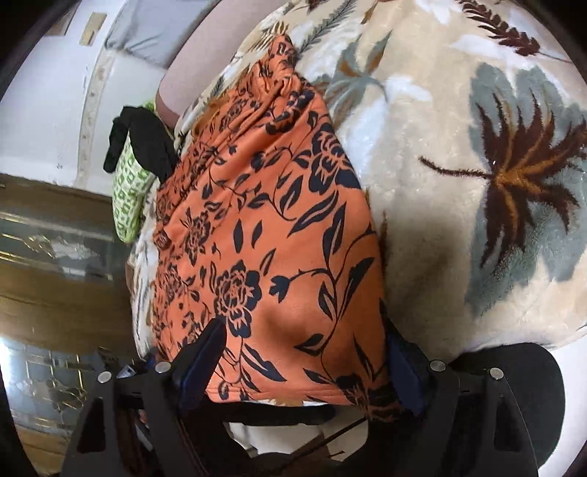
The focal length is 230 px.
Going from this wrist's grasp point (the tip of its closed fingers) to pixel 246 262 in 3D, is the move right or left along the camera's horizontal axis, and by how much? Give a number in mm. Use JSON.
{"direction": "left", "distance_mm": 47}

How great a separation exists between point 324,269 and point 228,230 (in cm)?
13.7

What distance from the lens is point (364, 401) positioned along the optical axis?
108 mm

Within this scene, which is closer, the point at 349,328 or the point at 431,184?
the point at 431,184

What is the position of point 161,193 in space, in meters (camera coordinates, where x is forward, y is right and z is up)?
(0.499, -0.355, 0.169)

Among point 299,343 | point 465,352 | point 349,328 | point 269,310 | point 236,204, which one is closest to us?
point 465,352

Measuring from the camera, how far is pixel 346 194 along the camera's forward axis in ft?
0.457

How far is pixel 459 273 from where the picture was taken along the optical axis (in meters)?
0.087

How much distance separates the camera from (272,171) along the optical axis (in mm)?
201

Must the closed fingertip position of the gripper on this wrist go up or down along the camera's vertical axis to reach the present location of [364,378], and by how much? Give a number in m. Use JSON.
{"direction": "down", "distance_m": 0.031}

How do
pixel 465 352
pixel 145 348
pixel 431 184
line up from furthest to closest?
pixel 145 348, pixel 431 184, pixel 465 352

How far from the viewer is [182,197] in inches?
14.35

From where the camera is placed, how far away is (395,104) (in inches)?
4.56

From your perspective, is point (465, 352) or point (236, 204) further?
point (236, 204)

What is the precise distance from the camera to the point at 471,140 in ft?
0.269

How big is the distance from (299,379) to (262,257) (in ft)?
0.333

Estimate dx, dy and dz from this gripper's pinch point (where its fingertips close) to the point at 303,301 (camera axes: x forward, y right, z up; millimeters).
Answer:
(19, 3, 8)

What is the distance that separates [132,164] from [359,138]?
31.26 inches

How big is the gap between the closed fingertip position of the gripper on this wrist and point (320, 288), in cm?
2.5

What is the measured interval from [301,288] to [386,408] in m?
0.095

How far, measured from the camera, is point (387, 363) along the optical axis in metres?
0.097

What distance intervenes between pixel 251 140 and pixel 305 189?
9.7cm

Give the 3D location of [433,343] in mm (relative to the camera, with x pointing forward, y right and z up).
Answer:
(91, 67, -42)

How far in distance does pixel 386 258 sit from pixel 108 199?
5.463 feet

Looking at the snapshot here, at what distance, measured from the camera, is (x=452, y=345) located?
0.083m

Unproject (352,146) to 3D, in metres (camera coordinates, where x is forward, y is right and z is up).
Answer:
(0.144, 0.040, 0.080)

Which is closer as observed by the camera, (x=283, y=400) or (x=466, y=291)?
(x=466, y=291)
